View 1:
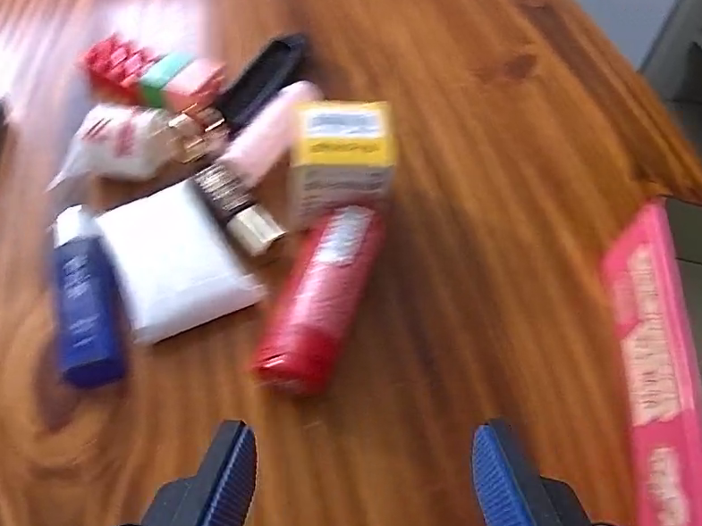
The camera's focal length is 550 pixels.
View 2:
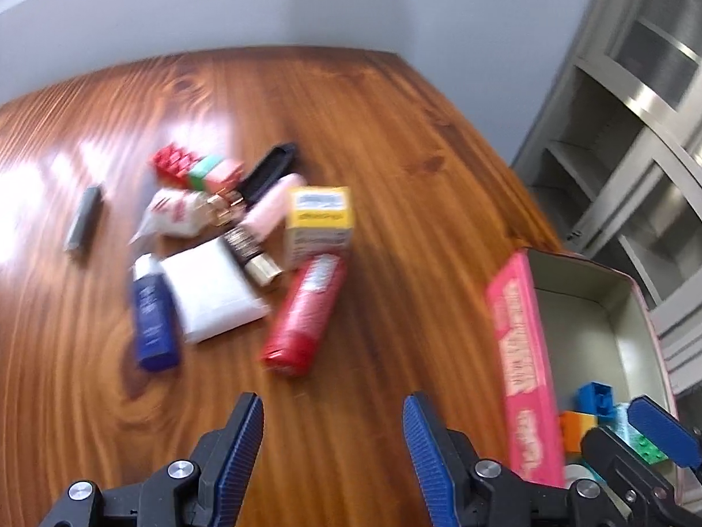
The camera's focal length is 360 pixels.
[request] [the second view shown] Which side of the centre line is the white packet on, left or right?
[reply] Left
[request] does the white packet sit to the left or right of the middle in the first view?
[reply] Left
